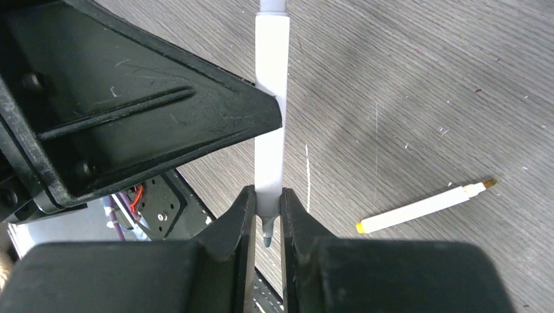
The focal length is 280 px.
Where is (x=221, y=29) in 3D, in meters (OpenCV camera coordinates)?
(-0.047, -0.120, 0.258)

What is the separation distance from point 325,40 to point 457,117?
10.3 cm

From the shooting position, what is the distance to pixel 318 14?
0.206 m

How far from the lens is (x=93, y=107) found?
0.317 feet

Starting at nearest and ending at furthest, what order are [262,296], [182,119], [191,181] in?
[182,119]
[262,296]
[191,181]

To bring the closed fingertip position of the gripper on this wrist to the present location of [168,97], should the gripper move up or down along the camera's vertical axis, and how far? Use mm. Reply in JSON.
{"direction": "up", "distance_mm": 40}

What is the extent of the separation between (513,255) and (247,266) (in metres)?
0.161

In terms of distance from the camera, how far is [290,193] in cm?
13.0

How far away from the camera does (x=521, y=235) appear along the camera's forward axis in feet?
0.519

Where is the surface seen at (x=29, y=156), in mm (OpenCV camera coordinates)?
(-72, -1, 83)

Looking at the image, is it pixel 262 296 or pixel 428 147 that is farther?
pixel 262 296

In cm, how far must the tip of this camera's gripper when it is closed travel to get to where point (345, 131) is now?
8.9

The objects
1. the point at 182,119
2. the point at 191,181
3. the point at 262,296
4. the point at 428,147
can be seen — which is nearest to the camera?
the point at 182,119

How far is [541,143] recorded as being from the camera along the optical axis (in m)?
0.149

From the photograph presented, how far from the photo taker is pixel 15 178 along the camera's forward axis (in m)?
0.082

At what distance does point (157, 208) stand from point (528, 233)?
1.080 ft

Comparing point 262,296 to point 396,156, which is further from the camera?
point 262,296

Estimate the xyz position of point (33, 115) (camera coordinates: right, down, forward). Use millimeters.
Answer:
(-71, -13, 83)

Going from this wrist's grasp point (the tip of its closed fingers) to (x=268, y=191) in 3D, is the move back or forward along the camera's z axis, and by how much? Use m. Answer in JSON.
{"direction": "back", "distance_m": 0.022}

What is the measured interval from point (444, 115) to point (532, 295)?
0.372ft

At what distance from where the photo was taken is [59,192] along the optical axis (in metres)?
0.087

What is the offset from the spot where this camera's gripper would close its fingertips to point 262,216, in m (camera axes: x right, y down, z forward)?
(-0.002, 0.008, -0.018)

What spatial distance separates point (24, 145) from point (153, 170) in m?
0.036

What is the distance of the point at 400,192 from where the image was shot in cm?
19.1

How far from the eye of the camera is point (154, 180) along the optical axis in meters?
0.331

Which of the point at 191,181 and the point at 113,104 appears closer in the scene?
the point at 113,104

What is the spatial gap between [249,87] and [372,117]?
0.116 m
